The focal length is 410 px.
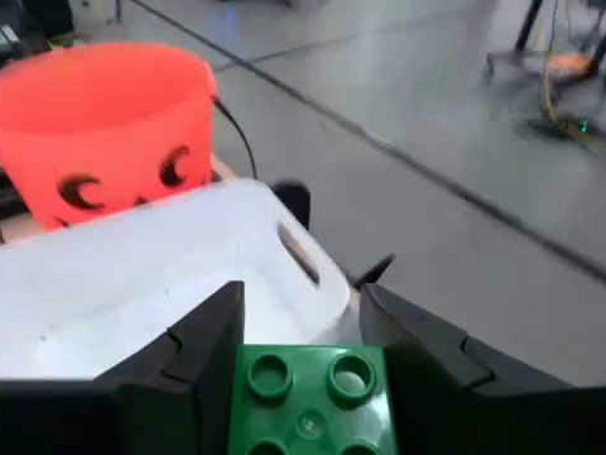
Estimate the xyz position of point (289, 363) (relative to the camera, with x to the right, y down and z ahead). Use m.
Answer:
(-0.003, 0.028, 0.085)

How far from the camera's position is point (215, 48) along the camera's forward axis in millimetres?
3270

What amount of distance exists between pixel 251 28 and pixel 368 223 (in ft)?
9.27

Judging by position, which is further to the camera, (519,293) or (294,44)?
(294,44)

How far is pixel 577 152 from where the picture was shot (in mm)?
2222

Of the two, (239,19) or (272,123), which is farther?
(239,19)

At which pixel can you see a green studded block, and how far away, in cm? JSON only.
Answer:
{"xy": [311, 392], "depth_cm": 8.3}

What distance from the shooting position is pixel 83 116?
34.3 cm

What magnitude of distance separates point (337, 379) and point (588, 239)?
1.97 m

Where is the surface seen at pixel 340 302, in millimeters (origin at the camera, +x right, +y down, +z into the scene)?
(21, 43, 240)

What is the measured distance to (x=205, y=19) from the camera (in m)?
3.96

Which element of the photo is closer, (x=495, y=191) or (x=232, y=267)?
(x=232, y=267)

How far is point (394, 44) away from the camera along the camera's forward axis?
346.5 centimetres

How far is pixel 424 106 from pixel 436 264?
4.494ft

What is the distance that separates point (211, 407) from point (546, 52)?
11.675ft

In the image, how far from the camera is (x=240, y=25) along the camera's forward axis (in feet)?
12.56

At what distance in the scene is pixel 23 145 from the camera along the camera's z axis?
0.23 meters

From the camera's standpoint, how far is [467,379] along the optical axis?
0.06m
